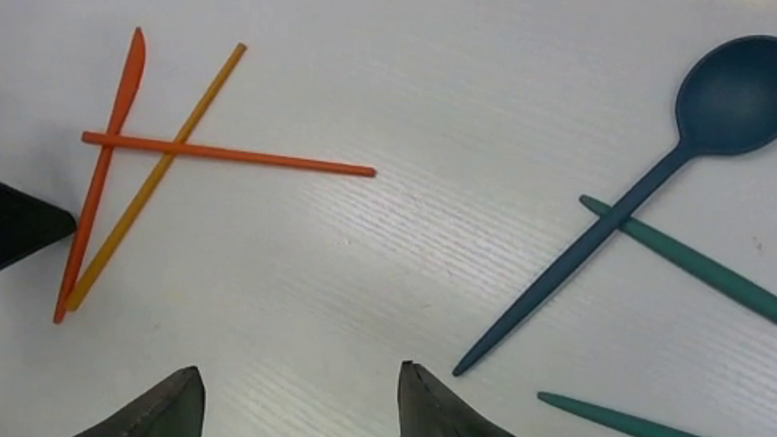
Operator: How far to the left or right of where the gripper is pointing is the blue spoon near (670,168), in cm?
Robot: 14.4 cm to the right
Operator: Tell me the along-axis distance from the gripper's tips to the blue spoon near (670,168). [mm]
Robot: 116 mm
